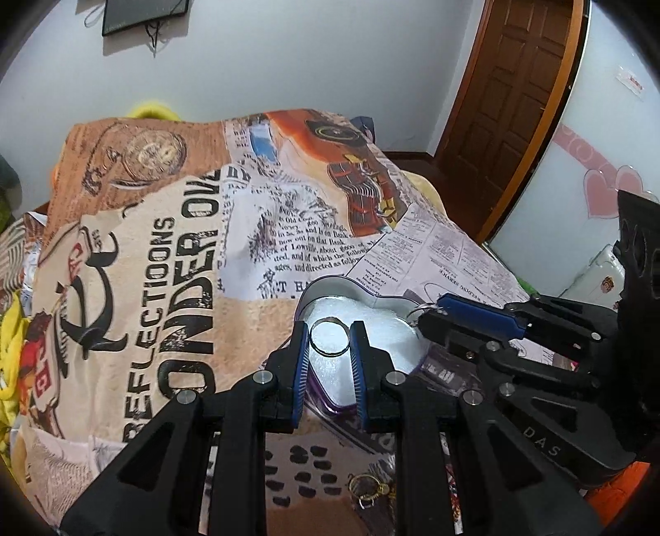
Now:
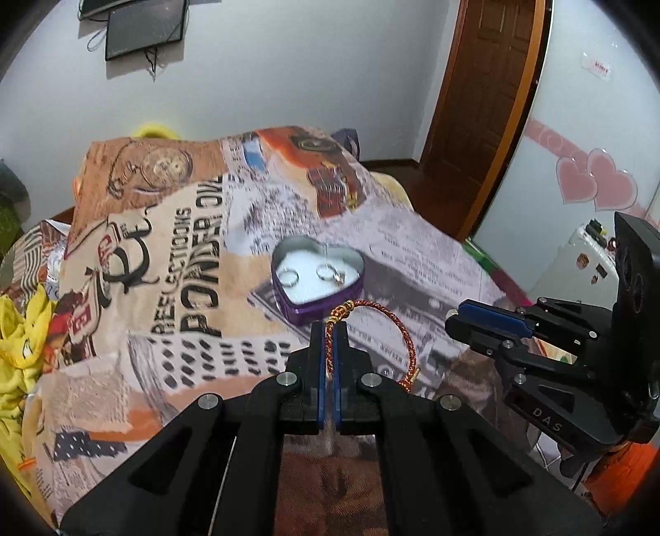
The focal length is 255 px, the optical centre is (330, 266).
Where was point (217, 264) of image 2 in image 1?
[209, 320]
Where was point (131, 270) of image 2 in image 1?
[88, 322]
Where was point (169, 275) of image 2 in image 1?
[142, 331]
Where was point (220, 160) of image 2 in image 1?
[220, 146]
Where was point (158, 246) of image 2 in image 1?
[127, 280]
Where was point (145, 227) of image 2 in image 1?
[111, 248]
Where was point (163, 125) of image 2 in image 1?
[162, 104]
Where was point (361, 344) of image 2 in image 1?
hidden
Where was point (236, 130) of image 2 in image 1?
[242, 112]
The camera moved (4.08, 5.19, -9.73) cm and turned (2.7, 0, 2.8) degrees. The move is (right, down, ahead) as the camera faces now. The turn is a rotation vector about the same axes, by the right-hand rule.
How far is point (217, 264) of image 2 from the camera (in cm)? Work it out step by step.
Same point in image 1: (209, 320)
Lens distortion: too large to triangulate
Depth ~ 25.6 cm
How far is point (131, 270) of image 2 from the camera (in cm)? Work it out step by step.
Same point in image 1: (88, 322)
Lens distortion: too large to triangulate
Depth ~ 21.7 cm
